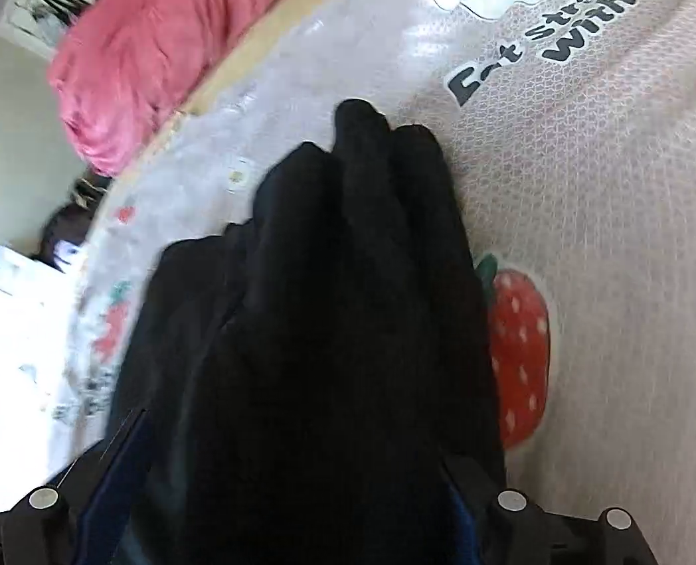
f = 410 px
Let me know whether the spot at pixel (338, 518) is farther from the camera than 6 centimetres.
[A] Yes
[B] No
A
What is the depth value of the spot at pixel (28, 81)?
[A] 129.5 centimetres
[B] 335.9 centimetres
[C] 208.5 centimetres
C
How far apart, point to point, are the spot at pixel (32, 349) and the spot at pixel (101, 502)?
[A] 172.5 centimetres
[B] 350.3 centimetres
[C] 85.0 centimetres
A
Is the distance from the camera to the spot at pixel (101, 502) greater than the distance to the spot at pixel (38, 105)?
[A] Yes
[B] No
B
